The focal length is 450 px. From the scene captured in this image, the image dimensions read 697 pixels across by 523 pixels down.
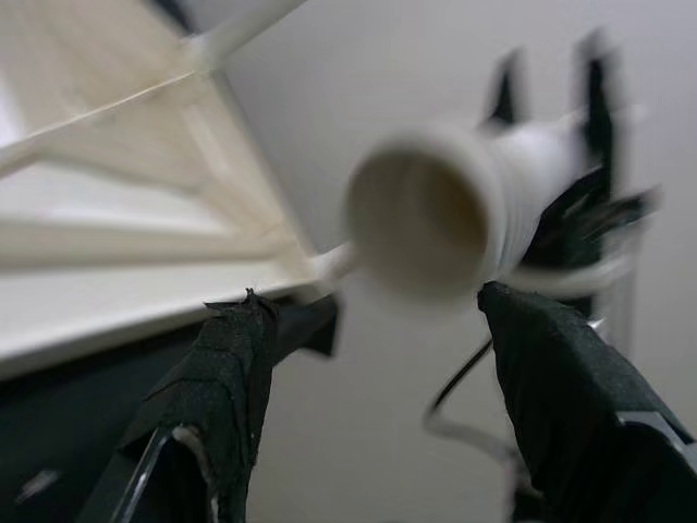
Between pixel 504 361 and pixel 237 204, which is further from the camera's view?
pixel 237 204

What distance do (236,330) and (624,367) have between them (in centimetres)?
6.3

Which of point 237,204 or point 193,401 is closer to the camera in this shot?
point 193,401

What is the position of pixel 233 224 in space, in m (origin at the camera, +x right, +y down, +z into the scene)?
(-0.115, -0.033, 0.434)

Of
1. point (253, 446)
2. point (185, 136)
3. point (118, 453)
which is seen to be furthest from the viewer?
point (185, 136)

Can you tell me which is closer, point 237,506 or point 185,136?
point 237,506

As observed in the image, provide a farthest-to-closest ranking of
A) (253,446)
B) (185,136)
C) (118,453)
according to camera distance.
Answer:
(185,136)
(253,446)
(118,453)

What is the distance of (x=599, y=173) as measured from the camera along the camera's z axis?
0.210 m

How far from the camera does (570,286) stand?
0.718 ft

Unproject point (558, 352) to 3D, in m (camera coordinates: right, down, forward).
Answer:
(0.034, 0.015, 0.072)

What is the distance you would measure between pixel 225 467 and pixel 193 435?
0.011m

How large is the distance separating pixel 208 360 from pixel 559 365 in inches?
2.24

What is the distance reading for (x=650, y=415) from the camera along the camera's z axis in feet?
0.192

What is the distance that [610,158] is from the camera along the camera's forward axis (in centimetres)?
20.7

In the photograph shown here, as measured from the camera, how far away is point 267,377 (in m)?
0.092

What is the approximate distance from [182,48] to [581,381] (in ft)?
1.949

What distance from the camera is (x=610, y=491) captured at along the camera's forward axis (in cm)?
6.2

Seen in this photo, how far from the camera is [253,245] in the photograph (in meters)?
0.442

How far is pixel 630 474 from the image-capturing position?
60mm

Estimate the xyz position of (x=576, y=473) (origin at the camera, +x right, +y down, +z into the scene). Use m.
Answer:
(0.034, 0.032, 0.067)

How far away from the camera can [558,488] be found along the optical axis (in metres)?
0.069

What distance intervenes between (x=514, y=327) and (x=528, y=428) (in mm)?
19

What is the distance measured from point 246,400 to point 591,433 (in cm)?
5.4
